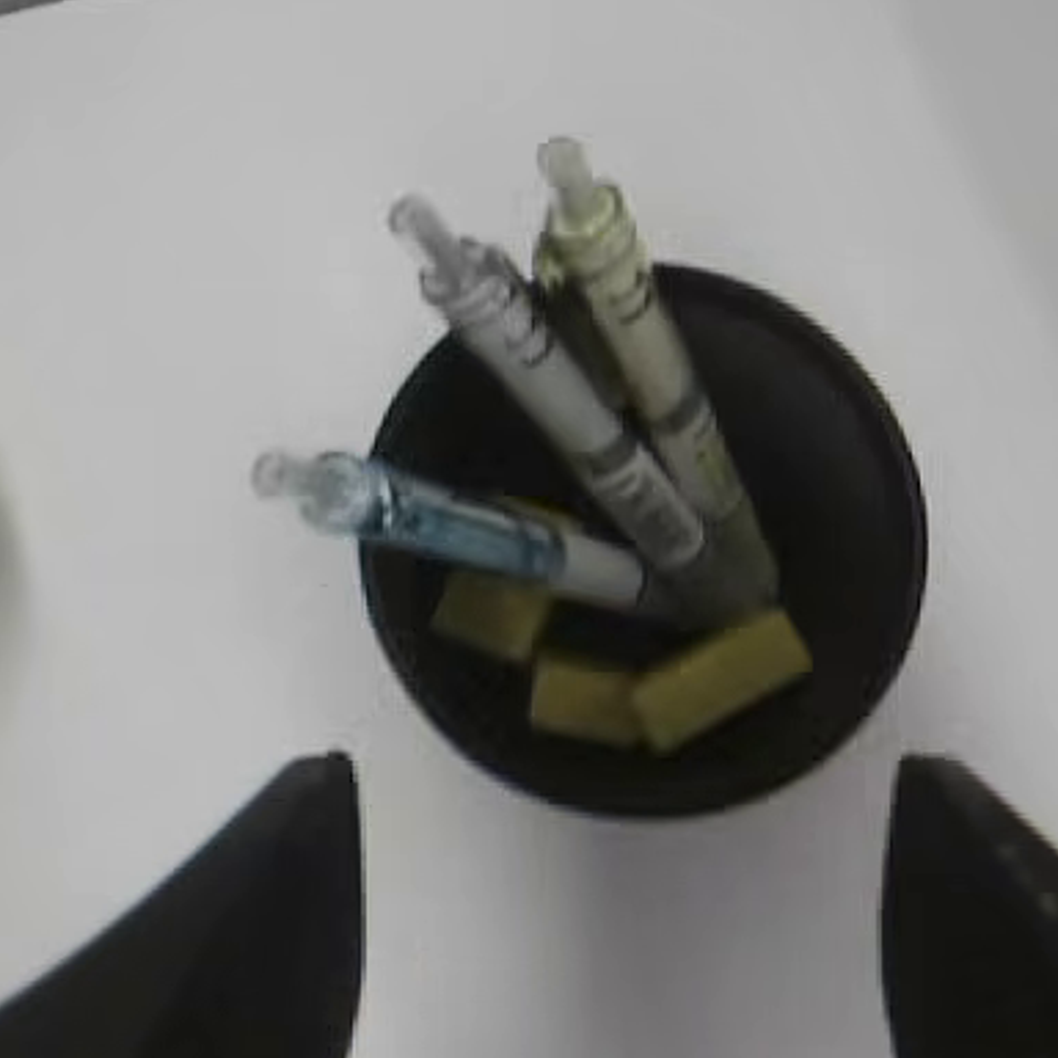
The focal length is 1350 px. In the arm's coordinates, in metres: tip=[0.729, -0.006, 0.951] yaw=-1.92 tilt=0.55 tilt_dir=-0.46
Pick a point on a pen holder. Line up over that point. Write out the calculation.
Pen holder: at (814, 431)
Spot straight below the gripper: (574, 829)
Error right in the image ≈ 0.038 m
Error up in the image ≈ 0.062 m
Image right, in the arm's axes = (cos(yaw), sin(yaw)) = (cos(-1.92), sin(-1.92)) = (-0.342, -0.940)
Image up, in the arm's axes = (-sin(yaw), cos(yaw)) = (0.940, -0.342)
Move = error right · image right + error up · image up = 0.038 · (-0.342, -0.940) + 0.062 · (0.940, -0.342) = (0.045, -0.057) m
Goal = tip + move = (0.729, -0.006) + (0.045, -0.057) = (0.774, -0.063) m
Length of the move = √(0.045² + (-0.057)²) = 0.073 m
Lined up before moving (within 0.02 m)? 0.073 ≥ 0.02, so no
